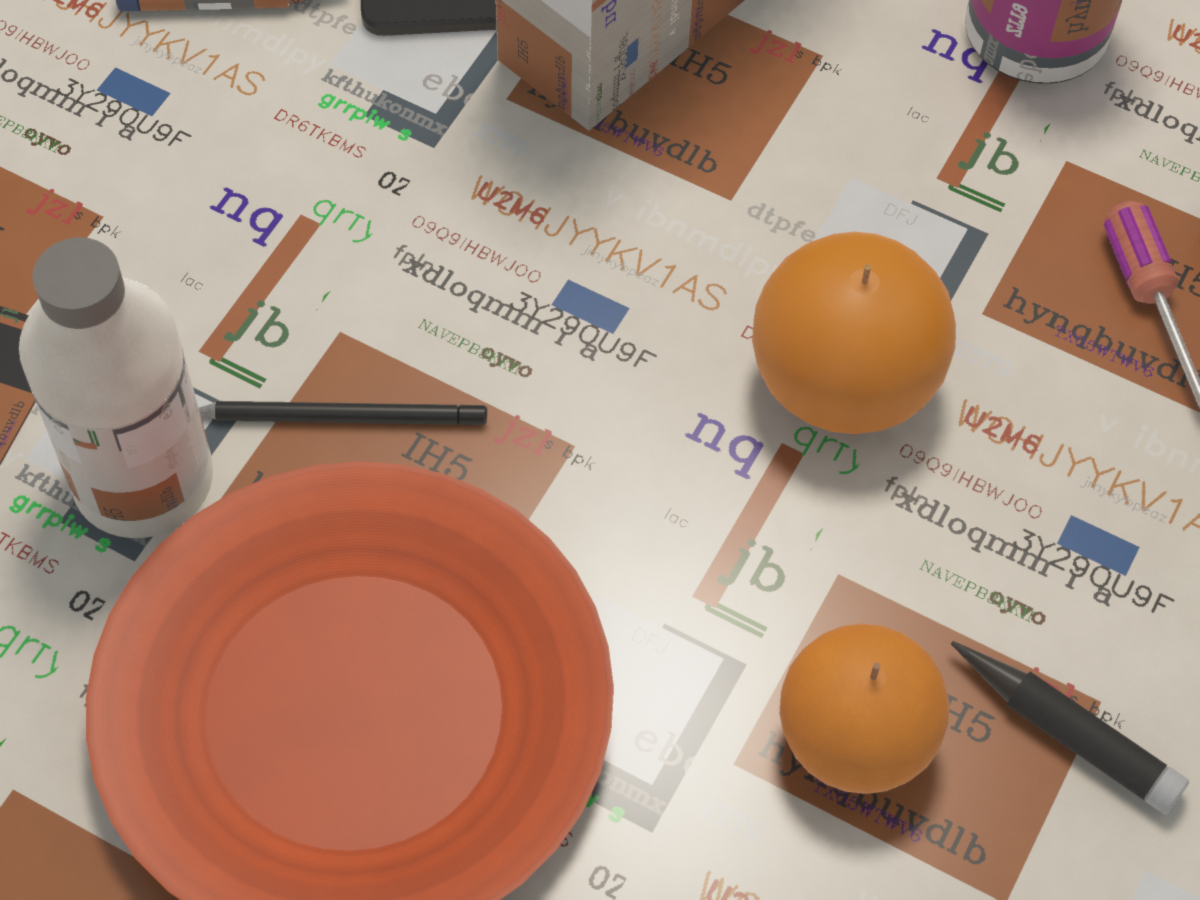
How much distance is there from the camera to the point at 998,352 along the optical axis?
96.4cm

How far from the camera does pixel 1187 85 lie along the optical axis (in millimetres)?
1035

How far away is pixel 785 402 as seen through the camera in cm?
91.3

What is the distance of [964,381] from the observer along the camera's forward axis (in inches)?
37.66

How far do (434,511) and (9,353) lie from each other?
19.8 cm

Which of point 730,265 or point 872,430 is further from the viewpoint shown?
point 730,265

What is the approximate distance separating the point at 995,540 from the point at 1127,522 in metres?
0.055

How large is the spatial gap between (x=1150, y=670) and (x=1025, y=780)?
0.231 feet

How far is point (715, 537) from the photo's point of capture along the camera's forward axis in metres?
0.919

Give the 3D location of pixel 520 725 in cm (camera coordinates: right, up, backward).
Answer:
(-3.0, -10.5, -87.0)

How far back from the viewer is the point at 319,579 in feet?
2.958

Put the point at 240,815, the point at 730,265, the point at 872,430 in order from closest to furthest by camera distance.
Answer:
the point at 240,815, the point at 872,430, the point at 730,265

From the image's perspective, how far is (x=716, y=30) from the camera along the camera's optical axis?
104.6 centimetres

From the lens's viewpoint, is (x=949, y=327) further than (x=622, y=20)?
No

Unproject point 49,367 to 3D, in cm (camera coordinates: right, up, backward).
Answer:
(-19.7, 3.0, -81.9)

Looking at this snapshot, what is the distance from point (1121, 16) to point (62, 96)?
1.587ft

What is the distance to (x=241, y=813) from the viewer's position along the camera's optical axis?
2.800ft
